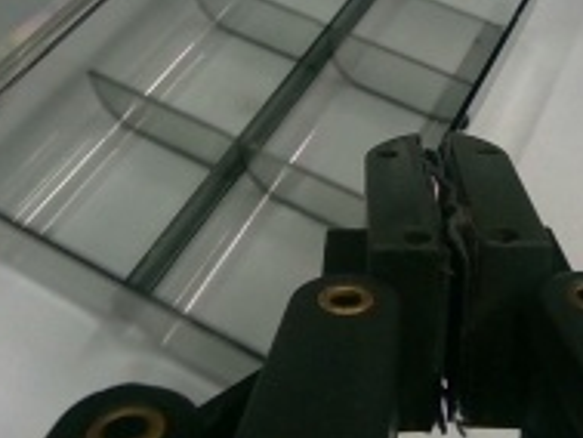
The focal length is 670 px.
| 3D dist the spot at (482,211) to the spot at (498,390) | 2.2 centimeters |
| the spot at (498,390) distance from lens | 8.2 centimeters |
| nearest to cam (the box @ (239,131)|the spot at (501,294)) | the spot at (501,294) |
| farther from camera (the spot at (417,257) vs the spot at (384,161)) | the spot at (384,161) |
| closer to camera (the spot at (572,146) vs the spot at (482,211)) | the spot at (482,211) |
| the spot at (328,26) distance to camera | 24.1 centimeters |
